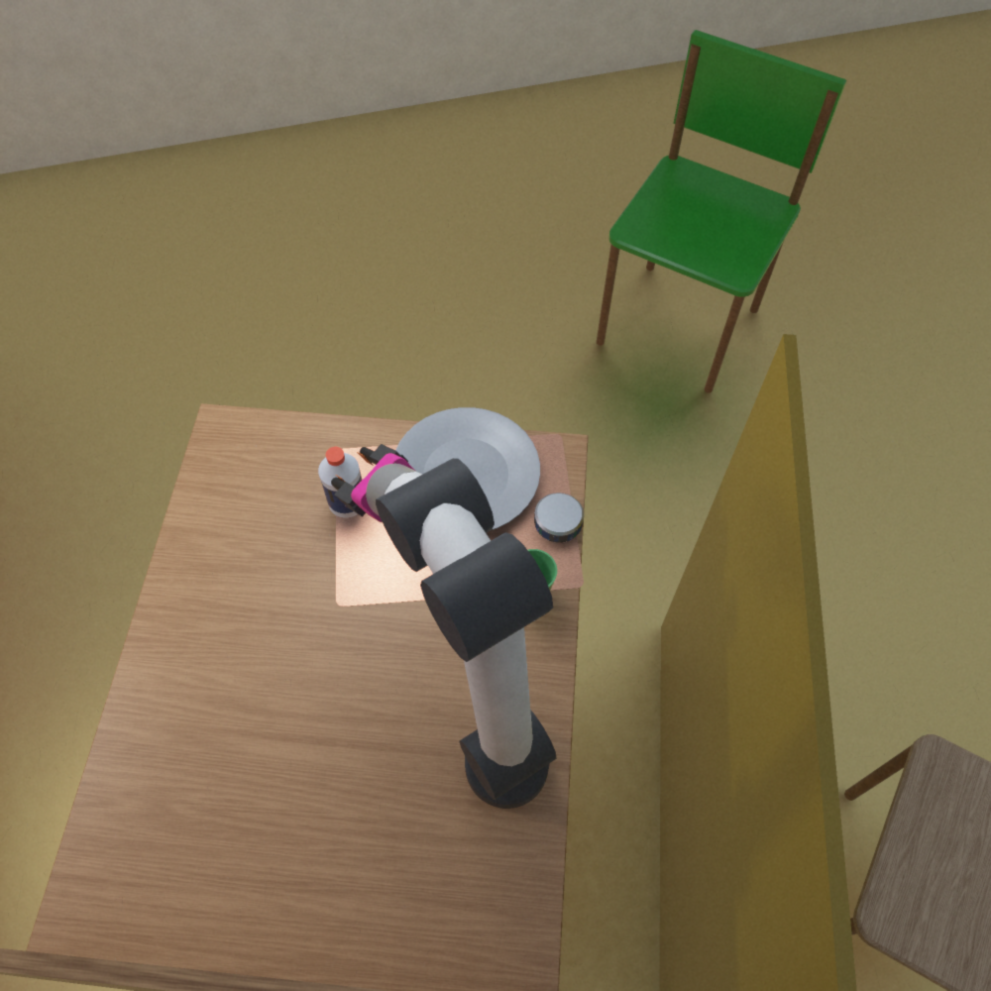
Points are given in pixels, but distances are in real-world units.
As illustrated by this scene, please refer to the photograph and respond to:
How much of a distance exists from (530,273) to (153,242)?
1321mm

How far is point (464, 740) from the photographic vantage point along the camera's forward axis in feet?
4.238

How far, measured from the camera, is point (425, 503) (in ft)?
3.367

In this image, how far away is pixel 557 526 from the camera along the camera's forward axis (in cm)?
156.4

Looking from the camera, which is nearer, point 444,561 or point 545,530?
point 444,561

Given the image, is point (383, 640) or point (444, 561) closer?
point (444, 561)

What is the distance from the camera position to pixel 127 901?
1295 mm

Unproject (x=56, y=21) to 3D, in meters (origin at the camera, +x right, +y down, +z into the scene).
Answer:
(-1.422, -1.538, 2.967)

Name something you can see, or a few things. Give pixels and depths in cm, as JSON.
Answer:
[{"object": "can", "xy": [559, 517], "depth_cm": 157.3}]

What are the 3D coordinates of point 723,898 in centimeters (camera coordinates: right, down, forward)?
(37.7, 66.5, 151.1)

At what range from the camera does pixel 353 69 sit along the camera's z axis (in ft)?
11.090

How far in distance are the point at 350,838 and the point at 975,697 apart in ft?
5.866

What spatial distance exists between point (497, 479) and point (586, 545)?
993 millimetres

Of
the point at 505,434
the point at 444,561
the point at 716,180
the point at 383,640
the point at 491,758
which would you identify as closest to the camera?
the point at 444,561

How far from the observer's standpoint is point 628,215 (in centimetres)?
261.5

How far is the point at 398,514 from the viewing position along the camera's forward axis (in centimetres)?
101.9

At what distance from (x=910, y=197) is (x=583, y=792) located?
2468 millimetres

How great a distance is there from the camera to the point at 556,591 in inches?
60.71
